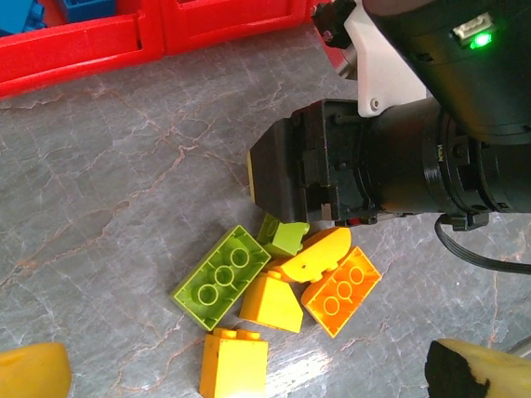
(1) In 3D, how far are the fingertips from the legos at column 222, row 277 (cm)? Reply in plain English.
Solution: Right now, the legos at column 222, row 277 is 14.9 cm from the gripper tips.
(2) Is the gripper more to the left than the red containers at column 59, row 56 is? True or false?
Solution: False
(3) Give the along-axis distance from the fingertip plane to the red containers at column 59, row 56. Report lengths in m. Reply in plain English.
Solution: The gripper's remaining advance to be level with the red containers at column 59, row 56 is 0.151 m.
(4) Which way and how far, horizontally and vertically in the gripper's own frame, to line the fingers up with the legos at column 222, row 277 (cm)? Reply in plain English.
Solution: In gripper coordinates, pointing the fingers straight at the legos at column 222, row 277 calls for a shift of 1.5 cm to the left and 6.5 cm down.
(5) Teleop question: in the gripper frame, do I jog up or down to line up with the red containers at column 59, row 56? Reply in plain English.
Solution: In gripper coordinates, pointing straight at the red containers at column 59, row 56 requires the gripper to move up.
